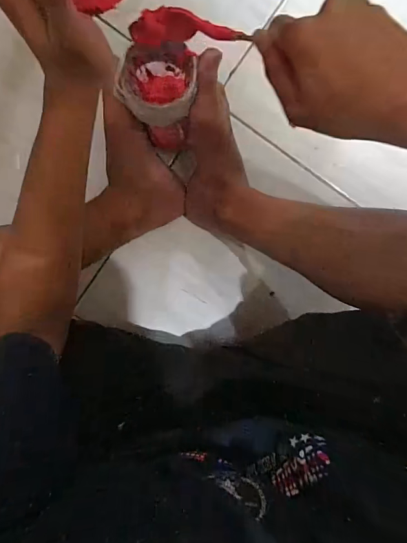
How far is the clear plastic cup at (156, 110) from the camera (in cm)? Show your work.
Edges: (163, 45), (163, 127)
Real size ≈ 9.7 cm
Apparent size = 127 - 45 = 82 px
Focal length ≈ 380 px
Distance from the camera = focal length × real size / apparent size = 380 × 9.7 / 82 = 45.0 cm
